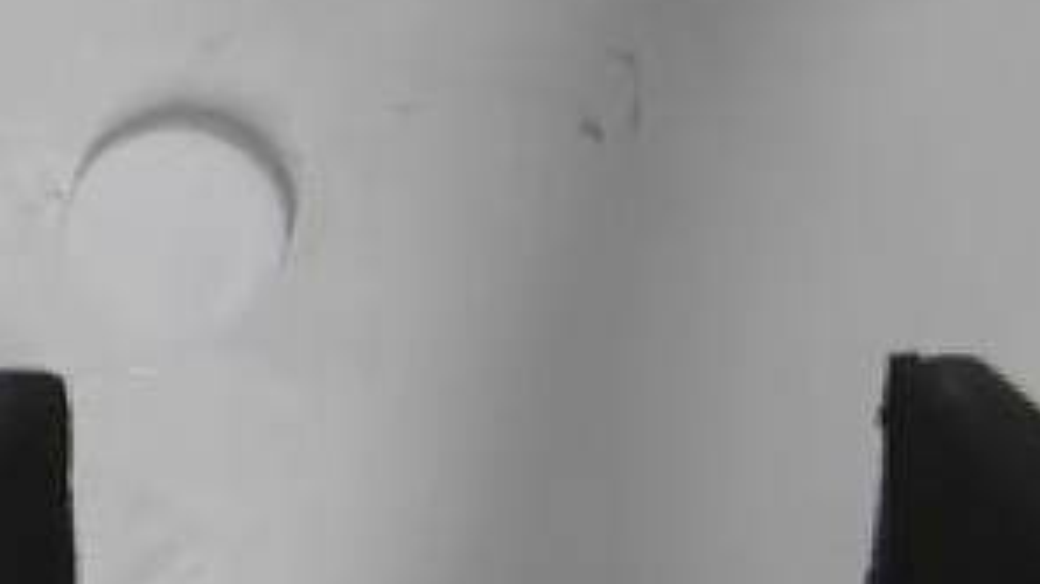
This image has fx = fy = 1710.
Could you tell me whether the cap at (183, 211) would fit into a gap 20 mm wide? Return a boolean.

False

